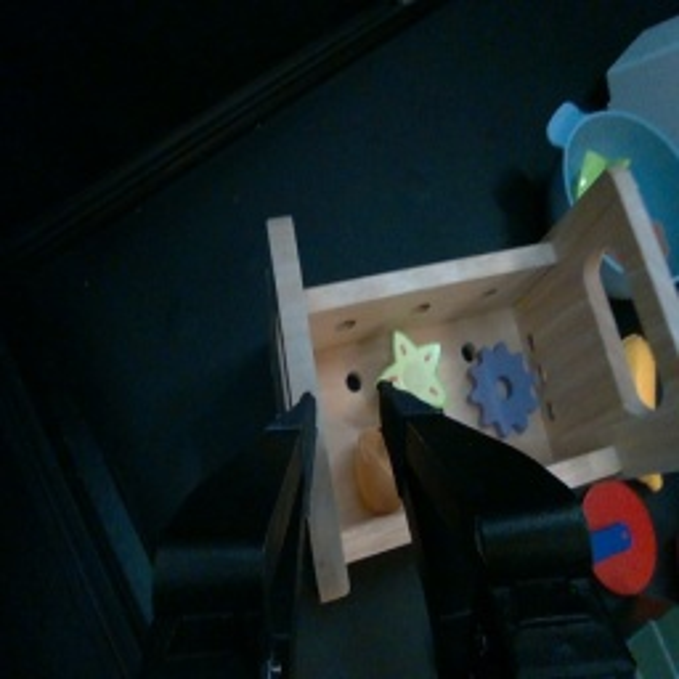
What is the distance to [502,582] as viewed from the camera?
0.233 feet

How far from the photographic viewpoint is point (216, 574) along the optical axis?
0.228 feet

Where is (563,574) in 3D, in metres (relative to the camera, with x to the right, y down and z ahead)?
(0.039, 0.030, 0.072)

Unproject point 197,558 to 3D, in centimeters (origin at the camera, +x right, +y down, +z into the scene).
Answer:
(-2.4, 2.7, 7.0)

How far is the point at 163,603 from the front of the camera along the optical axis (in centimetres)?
6.9

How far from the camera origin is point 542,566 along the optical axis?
71 mm

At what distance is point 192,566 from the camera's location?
70 millimetres

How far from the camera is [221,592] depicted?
6.9cm

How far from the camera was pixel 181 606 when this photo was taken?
6.9 cm

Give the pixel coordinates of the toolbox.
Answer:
(449, 332)

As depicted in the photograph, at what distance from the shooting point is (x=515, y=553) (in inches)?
2.80
